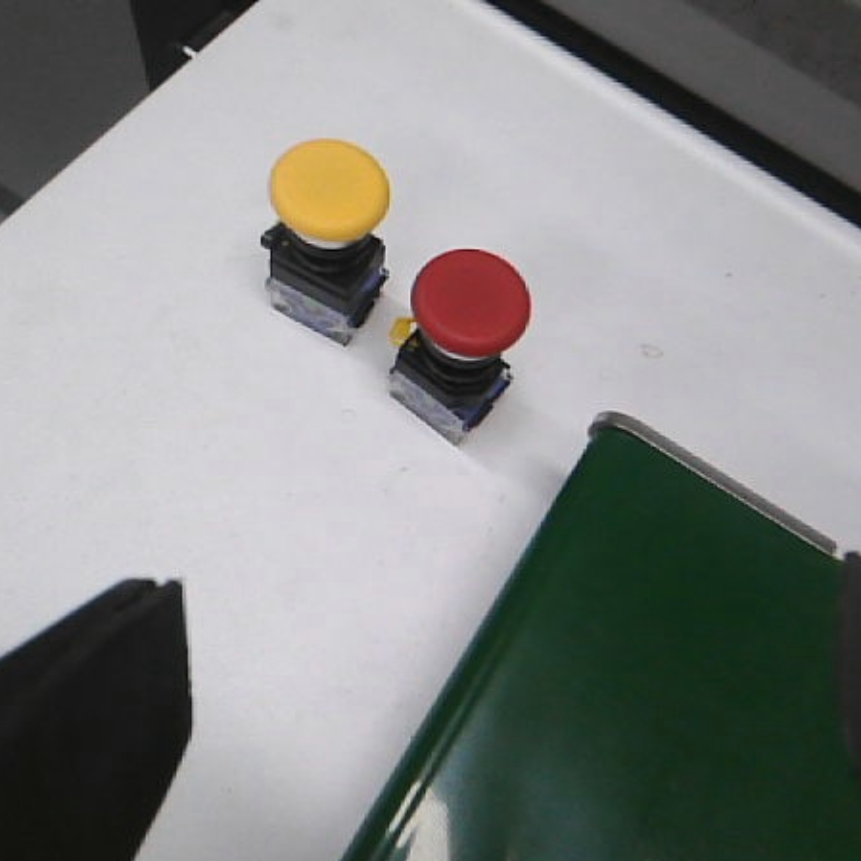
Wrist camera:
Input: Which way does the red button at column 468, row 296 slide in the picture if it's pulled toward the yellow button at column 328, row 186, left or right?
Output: left
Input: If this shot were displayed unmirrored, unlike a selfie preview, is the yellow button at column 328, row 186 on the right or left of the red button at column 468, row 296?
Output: left
